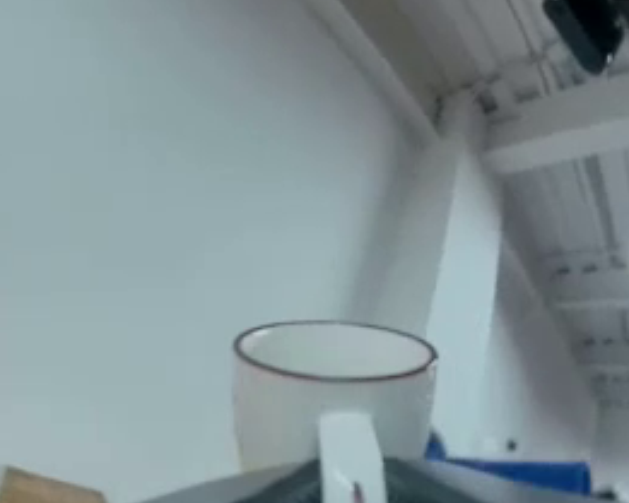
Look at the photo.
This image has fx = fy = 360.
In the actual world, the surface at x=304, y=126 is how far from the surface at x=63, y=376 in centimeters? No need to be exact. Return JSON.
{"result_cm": 103}
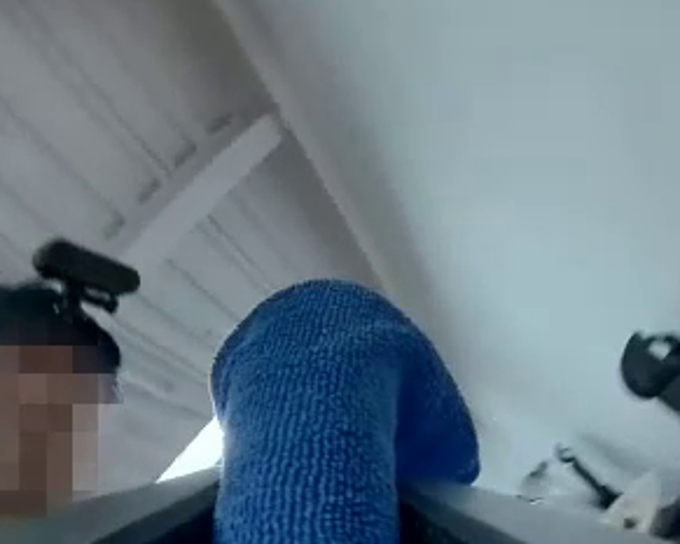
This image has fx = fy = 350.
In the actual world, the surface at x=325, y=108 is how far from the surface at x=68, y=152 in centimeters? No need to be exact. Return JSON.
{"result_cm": 111}
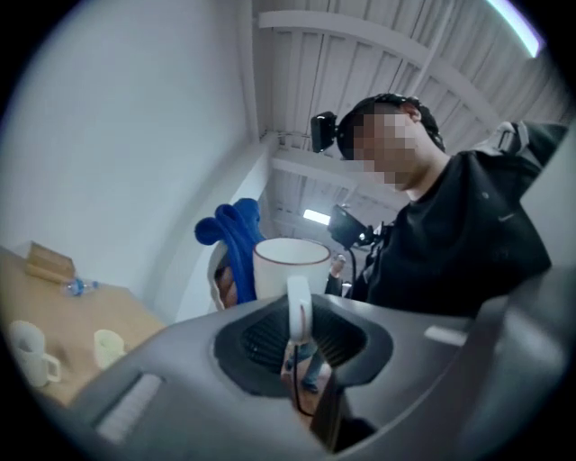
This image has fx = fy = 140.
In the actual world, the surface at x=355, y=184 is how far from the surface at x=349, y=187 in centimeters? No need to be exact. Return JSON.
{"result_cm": 11}
